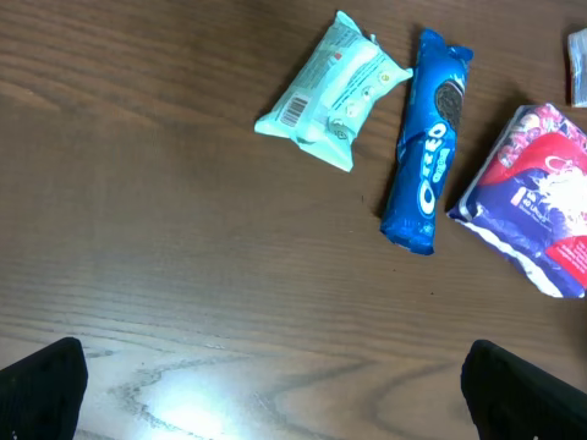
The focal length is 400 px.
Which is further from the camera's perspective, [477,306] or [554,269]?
[477,306]

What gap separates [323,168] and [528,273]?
0.21 m

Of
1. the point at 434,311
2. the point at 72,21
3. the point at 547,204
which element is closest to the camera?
the point at 72,21

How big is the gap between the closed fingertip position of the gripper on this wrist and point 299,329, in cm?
25.6

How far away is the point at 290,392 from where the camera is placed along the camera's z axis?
0.34 meters

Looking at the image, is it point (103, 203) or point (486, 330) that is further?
point (486, 330)

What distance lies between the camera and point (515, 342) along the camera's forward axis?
1.314 ft

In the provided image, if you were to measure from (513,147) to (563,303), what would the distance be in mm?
188

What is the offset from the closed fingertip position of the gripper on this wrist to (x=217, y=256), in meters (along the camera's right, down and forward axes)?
(-0.057, -0.004, 0.230)

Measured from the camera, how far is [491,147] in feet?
1.29

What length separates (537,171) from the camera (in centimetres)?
33.6

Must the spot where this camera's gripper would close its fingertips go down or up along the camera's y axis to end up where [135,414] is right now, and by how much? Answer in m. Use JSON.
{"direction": "down", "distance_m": 0.122}

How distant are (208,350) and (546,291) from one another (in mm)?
314

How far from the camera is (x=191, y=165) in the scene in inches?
12.58

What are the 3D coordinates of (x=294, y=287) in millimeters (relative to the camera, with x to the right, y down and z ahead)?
(0, 58, 342)

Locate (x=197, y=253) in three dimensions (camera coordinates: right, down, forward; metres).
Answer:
(-0.079, 0.027, 0.321)

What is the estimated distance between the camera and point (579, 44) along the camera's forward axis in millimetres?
400

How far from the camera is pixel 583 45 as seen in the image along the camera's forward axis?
0.40 meters

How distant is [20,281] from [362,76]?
1.013 feet

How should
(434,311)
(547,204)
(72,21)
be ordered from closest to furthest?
(72,21), (547,204), (434,311)

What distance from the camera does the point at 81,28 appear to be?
29.8 centimetres

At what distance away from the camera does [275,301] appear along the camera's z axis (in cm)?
33.8

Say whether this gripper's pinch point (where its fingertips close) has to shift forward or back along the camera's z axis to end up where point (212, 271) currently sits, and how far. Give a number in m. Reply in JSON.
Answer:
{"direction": "forward", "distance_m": 0.229}

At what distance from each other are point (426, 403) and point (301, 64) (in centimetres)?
33.0

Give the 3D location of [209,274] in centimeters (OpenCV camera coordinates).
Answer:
(-6.9, 4.5, 32.4)

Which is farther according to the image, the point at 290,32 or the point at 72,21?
the point at 290,32

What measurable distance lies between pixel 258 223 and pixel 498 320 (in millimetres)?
255
